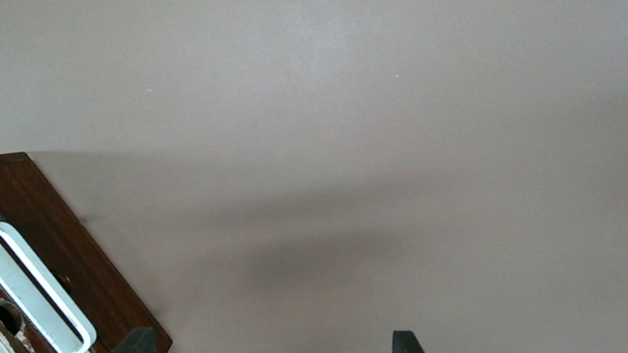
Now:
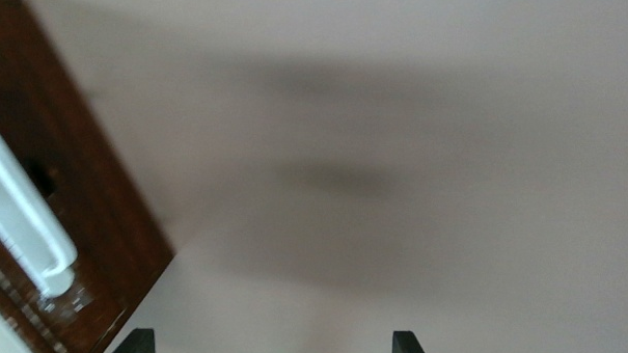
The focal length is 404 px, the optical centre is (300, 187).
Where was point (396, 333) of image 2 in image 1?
on the gripper
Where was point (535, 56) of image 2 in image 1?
[393, 115]
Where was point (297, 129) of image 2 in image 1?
[250, 204]
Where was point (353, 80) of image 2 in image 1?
[281, 159]
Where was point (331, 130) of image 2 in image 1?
[275, 199]
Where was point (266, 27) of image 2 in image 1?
[212, 138]
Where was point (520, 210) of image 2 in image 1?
[428, 222]
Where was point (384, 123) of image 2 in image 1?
[311, 184]
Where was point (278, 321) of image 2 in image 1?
out of view
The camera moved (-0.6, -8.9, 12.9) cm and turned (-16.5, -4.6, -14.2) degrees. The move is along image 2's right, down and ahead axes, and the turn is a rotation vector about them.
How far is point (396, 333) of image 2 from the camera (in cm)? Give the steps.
Same point in image 1: it moves with the camera, so can't triangulate
Depth ≈ 14.3 cm
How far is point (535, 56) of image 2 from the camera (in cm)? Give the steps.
Same point in image 1: (393, 115)
Lens distortion: small
Without the rotation = (393, 115) rotated by (16.5, 4.6, 14.2) degrees = (470, 16)
Disparity in x = 470 - 535 = -65 px
Pixels from centre = 470 - 300 = 170 px
Depth = (focal length * move right - pixels from centre * move ahead) / disparity = (404 * (-0.6) - 170 * 12.9) / (-65) = (-242.4 - 2193) / (-65) = -2435.4 / (-65) = 37.5 cm
